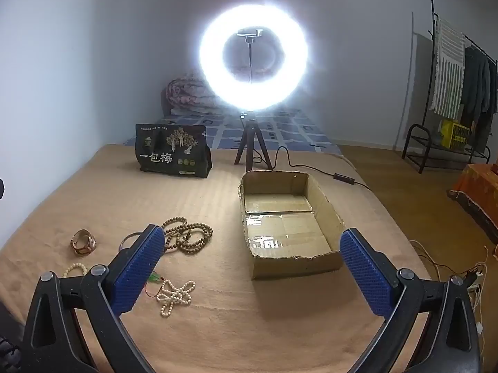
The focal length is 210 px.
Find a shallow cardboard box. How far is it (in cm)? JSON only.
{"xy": [293, 229], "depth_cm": 41.1}
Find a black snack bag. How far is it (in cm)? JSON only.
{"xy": [165, 148], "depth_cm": 57.9}
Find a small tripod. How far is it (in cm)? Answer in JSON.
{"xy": [251, 129], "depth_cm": 57.5}
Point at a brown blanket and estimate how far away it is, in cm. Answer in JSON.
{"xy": [316, 323], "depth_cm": 22.9}
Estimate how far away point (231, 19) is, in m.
0.434
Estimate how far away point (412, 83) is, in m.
1.583
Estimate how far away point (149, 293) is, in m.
0.257
